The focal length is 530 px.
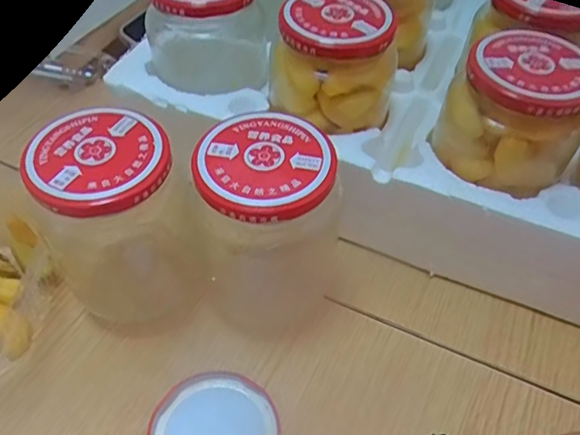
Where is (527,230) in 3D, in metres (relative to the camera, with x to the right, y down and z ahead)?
(0.138, 0.008, 0.307)

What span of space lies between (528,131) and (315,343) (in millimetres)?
175

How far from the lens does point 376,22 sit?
0.322 metres

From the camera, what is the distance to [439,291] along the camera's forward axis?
1.183 ft

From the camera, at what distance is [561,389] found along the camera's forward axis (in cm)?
31.5

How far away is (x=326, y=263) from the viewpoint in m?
0.361

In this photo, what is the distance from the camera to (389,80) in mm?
359

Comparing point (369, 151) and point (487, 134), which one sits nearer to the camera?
point (487, 134)

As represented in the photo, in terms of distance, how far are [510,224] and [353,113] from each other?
4.71 inches

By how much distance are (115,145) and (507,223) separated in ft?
0.733

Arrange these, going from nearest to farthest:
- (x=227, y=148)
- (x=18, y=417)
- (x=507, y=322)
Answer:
(x=227, y=148)
(x=18, y=417)
(x=507, y=322)

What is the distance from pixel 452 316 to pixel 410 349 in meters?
0.039

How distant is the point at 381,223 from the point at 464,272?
65mm

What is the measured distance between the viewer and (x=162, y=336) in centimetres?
32.5

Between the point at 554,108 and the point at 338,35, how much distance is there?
12.5 centimetres

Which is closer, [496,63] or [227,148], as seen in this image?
[227,148]

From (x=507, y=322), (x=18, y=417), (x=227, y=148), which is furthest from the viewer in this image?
(x=507, y=322)

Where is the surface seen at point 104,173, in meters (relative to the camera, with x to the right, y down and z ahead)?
(-0.089, -0.021, 0.253)

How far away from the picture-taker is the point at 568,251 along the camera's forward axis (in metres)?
0.302

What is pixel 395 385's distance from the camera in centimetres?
31.4

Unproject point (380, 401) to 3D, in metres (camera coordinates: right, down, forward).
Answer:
(0.054, 0.109, 0.308)

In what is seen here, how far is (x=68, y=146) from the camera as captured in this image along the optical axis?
265mm

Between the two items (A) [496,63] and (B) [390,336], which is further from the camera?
(B) [390,336]
